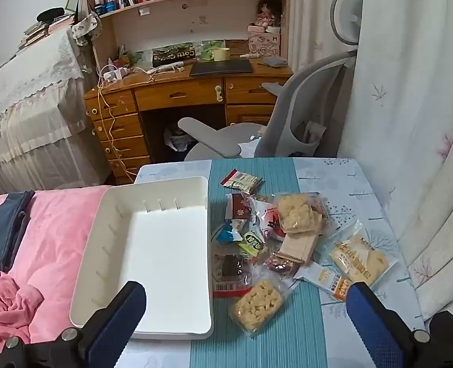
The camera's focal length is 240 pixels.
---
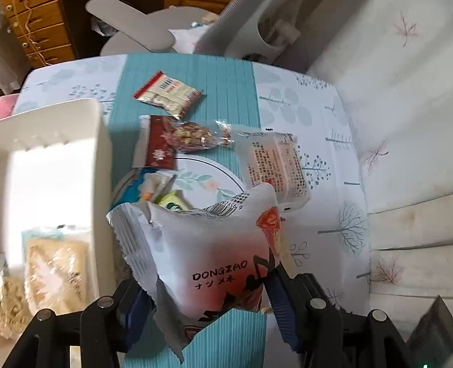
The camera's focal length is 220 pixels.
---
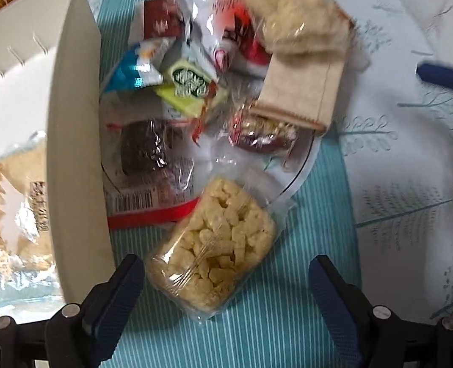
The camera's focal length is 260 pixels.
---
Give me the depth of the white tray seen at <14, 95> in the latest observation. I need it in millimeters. 221
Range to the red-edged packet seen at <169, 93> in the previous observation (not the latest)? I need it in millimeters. 301
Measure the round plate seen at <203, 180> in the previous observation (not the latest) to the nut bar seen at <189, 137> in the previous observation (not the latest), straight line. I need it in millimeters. 60
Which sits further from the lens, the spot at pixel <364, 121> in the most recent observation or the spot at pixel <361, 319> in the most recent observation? spot at pixel <364, 121> in the most recent observation
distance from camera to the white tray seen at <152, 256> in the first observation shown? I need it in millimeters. 473
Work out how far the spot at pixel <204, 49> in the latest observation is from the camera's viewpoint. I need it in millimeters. 183
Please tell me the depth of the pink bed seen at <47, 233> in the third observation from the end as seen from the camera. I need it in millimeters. 708
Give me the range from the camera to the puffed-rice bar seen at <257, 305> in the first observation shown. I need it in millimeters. 359
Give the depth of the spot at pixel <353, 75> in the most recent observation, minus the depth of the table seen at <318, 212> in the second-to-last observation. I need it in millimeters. -95
